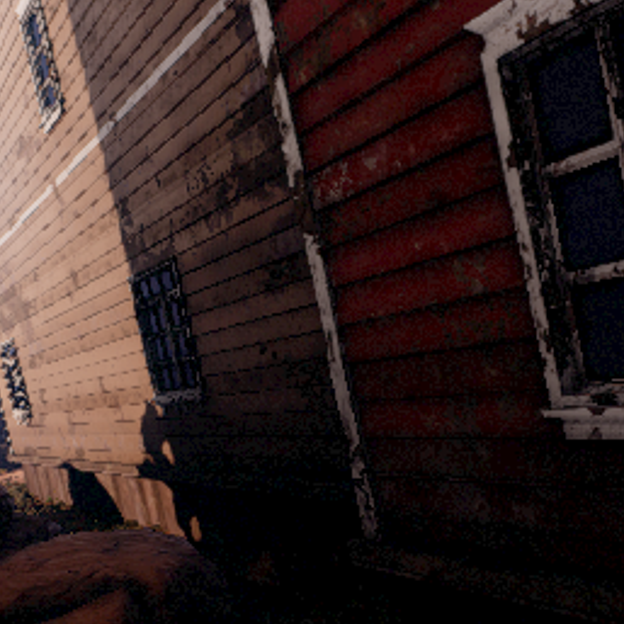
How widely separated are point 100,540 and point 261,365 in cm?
204

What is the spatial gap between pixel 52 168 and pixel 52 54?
157 cm

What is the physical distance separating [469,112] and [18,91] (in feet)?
32.7

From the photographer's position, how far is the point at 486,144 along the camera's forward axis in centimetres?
328

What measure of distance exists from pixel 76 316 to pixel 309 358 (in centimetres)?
607

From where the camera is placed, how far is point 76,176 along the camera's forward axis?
10252mm

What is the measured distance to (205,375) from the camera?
808cm

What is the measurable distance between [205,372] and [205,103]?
2671mm

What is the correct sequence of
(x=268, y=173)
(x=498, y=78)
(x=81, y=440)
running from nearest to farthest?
(x=498, y=78) < (x=268, y=173) < (x=81, y=440)

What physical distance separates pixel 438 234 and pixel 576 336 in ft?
2.68

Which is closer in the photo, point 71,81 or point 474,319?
point 474,319

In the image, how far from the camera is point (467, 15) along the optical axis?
10.7 ft

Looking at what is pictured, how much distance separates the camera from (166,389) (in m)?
9.32

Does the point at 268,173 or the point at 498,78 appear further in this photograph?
the point at 268,173

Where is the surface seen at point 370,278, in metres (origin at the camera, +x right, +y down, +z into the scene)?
(0.31, -0.16, 4.05)

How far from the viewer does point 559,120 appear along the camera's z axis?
18.5 feet

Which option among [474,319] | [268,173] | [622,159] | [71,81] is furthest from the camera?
[71,81]

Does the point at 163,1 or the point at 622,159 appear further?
the point at 163,1

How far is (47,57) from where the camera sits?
10.6 meters

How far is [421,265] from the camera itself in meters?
3.73

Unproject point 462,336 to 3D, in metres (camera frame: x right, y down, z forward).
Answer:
(0.69, 0.12, 3.55)

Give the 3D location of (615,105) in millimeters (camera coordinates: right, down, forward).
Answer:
(1082, -721, 2810)

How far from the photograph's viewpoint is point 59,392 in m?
13.0
